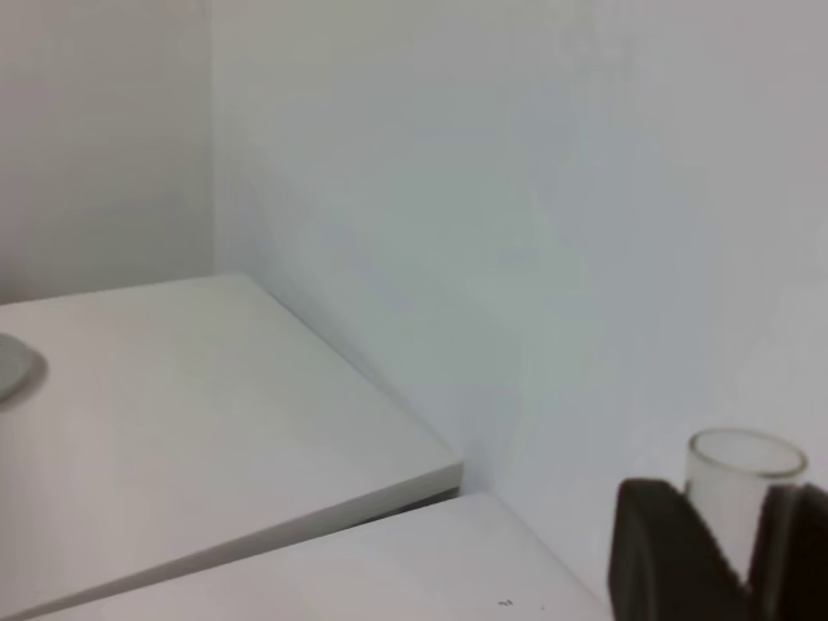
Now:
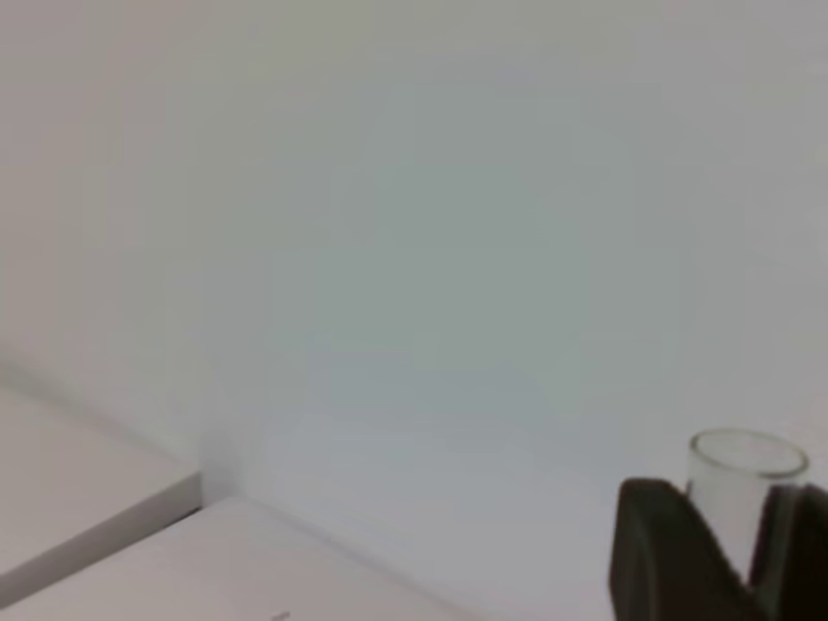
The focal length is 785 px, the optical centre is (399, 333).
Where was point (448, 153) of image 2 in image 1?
[700, 318]
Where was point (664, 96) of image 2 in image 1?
out of view
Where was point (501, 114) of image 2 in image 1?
[746, 307]
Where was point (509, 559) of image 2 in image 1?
out of view
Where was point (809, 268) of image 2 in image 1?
out of view
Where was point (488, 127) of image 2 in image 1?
[734, 312]
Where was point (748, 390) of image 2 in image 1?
out of view
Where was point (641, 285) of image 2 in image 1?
out of view
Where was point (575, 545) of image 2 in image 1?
out of view
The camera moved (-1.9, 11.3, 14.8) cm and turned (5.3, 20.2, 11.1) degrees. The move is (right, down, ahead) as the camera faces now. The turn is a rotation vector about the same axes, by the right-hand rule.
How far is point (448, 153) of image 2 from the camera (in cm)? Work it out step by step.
Match in image 1: (700, 318)
Lens distortion: small
With the camera's turn undone = (700, 318) rotated by (-5.3, -20.2, -11.1) degrees = (410, 362)
Disparity in y = 362 − 153 = 209 px
Pixels from centre = 362 − 333 = 29 px
Depth = (focal length × move down − pixels from centre × move ahead) / disparity = (785 × 11.3 − 29 × 14.8) / 209 = (8870.5 − 429.2) / 209 = 8441.3 / 209 = 40.4 cm
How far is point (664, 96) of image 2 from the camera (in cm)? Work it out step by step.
Match in image 1: out of view, so can't triangulate
Depth by eye ≈ 33.5 cm
